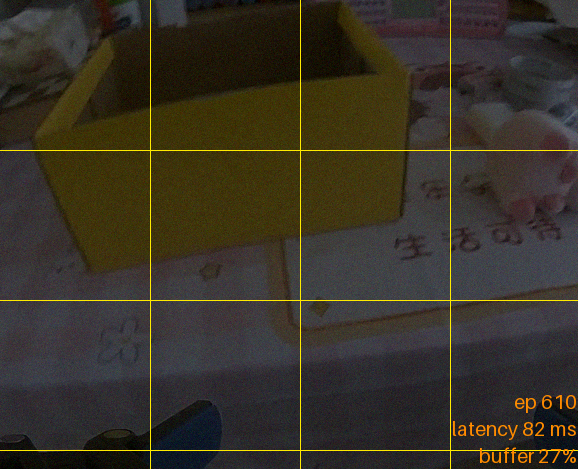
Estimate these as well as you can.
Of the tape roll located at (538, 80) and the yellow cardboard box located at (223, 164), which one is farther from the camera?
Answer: Looking at the yellow cardboard box located at (223, 164) and the tape roll located at (538, 80), the one further back is the tape roll.
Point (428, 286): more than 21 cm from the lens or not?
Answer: Yep
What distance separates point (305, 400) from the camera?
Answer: The camera is separated from point (305, 400) by 28.1 cm.
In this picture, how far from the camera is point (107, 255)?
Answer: The depth of point (107, 255) is 33.1 cm.
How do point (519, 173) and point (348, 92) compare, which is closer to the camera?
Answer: Looking at point (519, 173) and point (348, 92), what sits nearer the lens is point (348, 92).
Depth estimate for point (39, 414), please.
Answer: Measured from the camera, point (39, 414) is 28.6 cm away.
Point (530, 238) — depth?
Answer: Looking through the camera, point (530, 238) is about 32.6 cm away.
